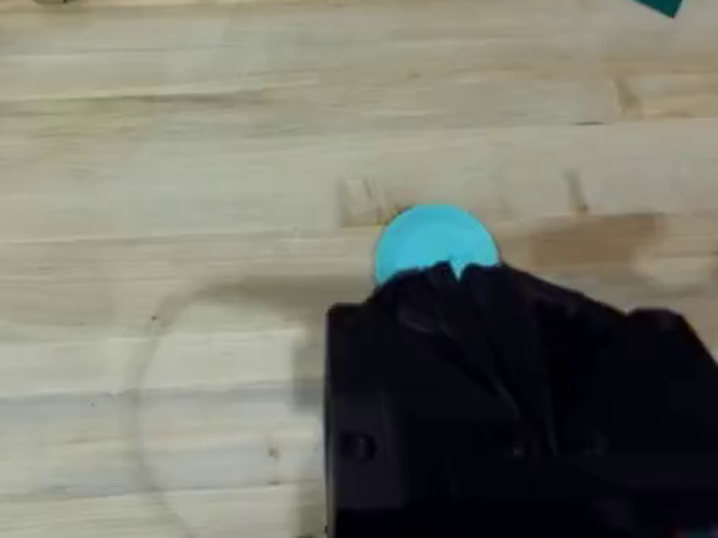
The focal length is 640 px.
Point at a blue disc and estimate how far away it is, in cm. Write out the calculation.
Location: (435, 234)
Opposite edges: (377, 247), (490, 234)
Size in the image = √((490 - 377)² + (247 - 234)²) = 114 px
Real size ≈ 10.7 cm
Depth = focal length · real size / size in the image = 640 · 10.7 / 114 = 60.1 cm
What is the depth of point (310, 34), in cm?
62.7
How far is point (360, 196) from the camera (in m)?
0.606
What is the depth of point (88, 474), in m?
0.566
